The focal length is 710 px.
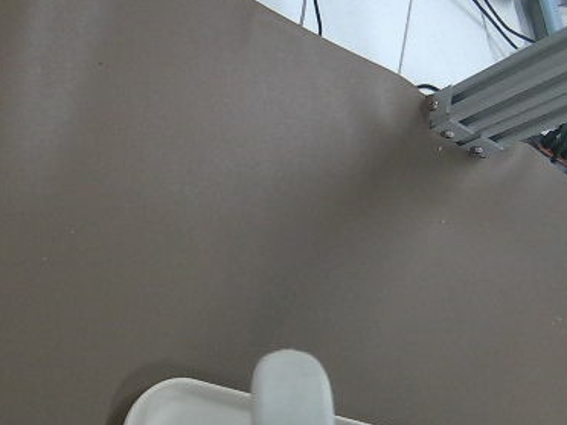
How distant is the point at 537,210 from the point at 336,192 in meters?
0.215

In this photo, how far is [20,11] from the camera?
1.389 ft

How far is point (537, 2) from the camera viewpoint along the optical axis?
0.849 metres

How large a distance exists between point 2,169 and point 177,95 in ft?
0.414

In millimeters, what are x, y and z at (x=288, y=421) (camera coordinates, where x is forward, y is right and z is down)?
(135, 1, 40)

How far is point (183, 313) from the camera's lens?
1.423 ft

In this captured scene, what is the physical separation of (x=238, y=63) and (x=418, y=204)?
178mm

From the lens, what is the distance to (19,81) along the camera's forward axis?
1.355ft

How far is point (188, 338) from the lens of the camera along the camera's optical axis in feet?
1.415

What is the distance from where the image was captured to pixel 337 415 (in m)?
0.477

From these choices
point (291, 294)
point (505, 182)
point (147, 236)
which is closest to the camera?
point (147, 236)

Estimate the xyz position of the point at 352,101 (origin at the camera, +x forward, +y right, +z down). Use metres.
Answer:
(0.546, 0.052, -0.084)

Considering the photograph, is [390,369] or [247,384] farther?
[390,369]

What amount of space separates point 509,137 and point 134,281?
323 millimetres

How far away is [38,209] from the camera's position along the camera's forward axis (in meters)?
0.401

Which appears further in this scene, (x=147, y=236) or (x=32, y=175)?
(x=147, y=236)

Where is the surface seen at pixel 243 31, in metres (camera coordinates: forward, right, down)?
(0.508, -0.029, -0.128)

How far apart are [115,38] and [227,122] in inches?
3.57

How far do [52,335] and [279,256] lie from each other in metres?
0.162

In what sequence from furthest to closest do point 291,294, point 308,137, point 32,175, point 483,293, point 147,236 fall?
point 483,293
point 308,137
point 291,294
point 147,236
point 32,175

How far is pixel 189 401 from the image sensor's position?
42.0 cm

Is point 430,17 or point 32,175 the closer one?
point 32,175

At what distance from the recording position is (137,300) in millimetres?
420
